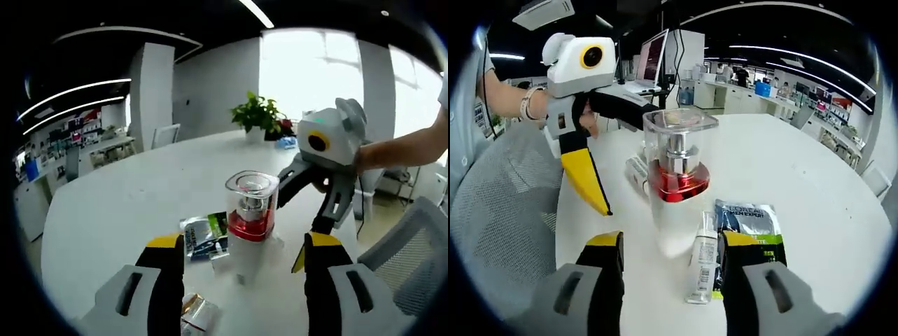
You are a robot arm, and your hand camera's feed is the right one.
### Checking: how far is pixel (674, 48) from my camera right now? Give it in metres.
Approx. 3.095m

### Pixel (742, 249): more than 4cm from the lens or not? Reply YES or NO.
YES

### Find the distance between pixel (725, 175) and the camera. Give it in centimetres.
Approx. 29.7cm

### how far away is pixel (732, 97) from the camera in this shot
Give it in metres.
Approx. 2.549m

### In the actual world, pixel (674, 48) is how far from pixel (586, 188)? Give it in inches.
Approx. 176.1in

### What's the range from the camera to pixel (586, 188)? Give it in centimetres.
Approx. 9.5cm

